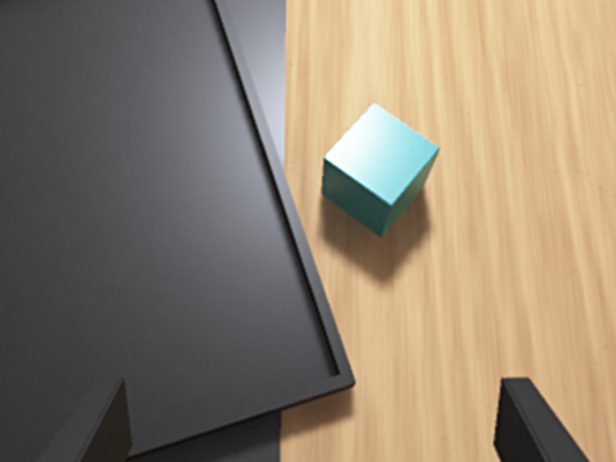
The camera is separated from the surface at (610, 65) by 38.7 centimetres.
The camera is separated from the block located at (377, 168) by 30.9 centimetres.
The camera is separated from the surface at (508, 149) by 36.3 centimetres.
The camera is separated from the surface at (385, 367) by 31.3 centimetres.
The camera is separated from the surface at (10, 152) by 35.3 centimetres.
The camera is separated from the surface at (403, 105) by 37.3 centimetres.
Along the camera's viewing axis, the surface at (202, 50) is 38.2 centimetres out.
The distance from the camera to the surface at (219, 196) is 34.4 centimetres.
